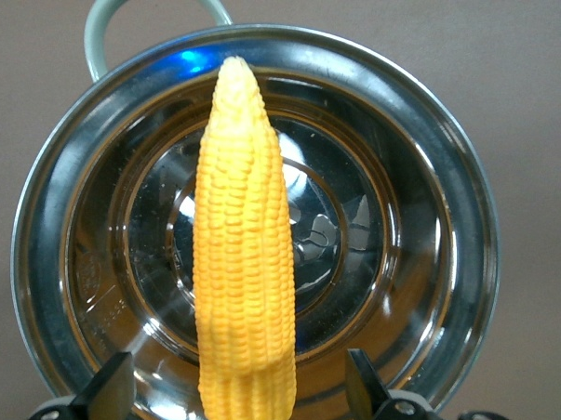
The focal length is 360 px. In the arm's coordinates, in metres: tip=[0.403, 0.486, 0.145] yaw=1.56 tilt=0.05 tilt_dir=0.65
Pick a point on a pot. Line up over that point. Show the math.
Pot: pixel (338, 316)
Where the gripper would land: (241, 355)
Error right in the picture ≈ 0.074 m
Error up in the picture ≈ -0.034 m (measured in the arm's xy plane; from this camera angle, the point appears above the landing spot)
Picture right, in the arm's axes = (cos(yaw), sin(yaw)) = (cos(1.56), sin(1.56)) = (0.011, 1.000)
Picture up, in the arm's axes = (-sin(yaw), cos(yaw)) = (-1.000, 0.011)
Move = error right × picture right + error up × picture up = 0.074 × (0.011, 1.000) + (-0.034) × (-1.000, 0.011) = (0.035, 0.074) m
Goal = tip + move = (0.403, 0.486) + (0.035, 0.074) = (0.438, 0.560) m
Distance to move = √(0.035² + 0.074²) = 0.082 m
Lined up already (within 0.02 m)? 0.082 ≥ 0.02, so no
